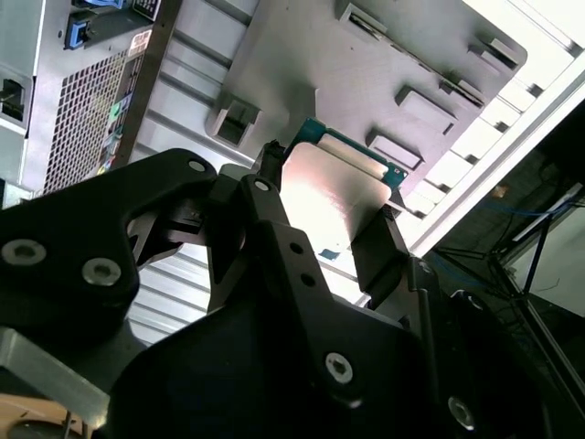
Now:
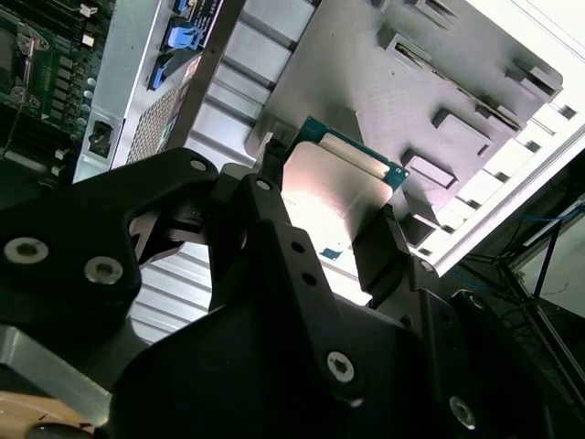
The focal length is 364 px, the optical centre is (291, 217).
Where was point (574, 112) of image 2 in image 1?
[541, 90]
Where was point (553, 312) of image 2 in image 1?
[546, 309]
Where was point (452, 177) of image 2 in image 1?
[419, 159]
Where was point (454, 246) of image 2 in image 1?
[426, 232]
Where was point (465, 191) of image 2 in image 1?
[434, 174]
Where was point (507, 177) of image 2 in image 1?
[477, 159]
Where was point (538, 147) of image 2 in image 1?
[507, 127]
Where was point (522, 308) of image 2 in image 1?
[512, 304]
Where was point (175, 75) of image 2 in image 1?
[114, 43]
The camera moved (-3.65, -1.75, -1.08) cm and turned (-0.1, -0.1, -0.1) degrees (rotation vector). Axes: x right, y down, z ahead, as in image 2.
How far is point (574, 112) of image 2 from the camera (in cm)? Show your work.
Same point in image 1: (541, 90)
Lens distortion: small
With the camera's turn undone = (541, 90) rotated by (0.1, 0.1, 0.1) degrees = (542, 90)
Disparity in x = 542 - 574 = -32 px
Pixels from centre = 542 - 291 = 251 px
Depth = (focal length × move right - pixels from centre × move ahead) / disparity = (364 × (-3.65) - 251 × (-1.08)) / (-32) = (-1328.6 - (-271.08)) / (-32) = -1057.52 / (-32) = 33.0 cm
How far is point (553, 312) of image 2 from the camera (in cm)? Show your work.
Same point in image 1: (546, 309)
Lens distortion: small
With the camera's turn undone = (546, 309) rotated by (0.1, 0.1, 0.1) degrees = (547, 309)
Disparity in x = 547 - 553 = -6 px, too small to triangulate
Depth ≈ 156.2 cm
